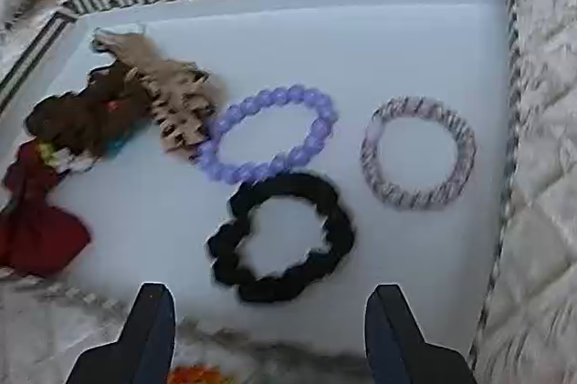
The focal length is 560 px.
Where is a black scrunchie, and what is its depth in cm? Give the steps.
Pixel: (319, 192)
Edge pixels: (213, 259), (349, 216)
Apparent size = √((349 − 213)² + (259 − 216)²) = 143 px
Physical size ≈ 6.1 cm
Distance from the camera = focal length × physical size / apparent size = 560 × 6.1 / 143 = 23.9 cm
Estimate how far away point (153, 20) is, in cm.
40.8
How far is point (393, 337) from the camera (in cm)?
9.6
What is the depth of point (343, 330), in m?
0.215
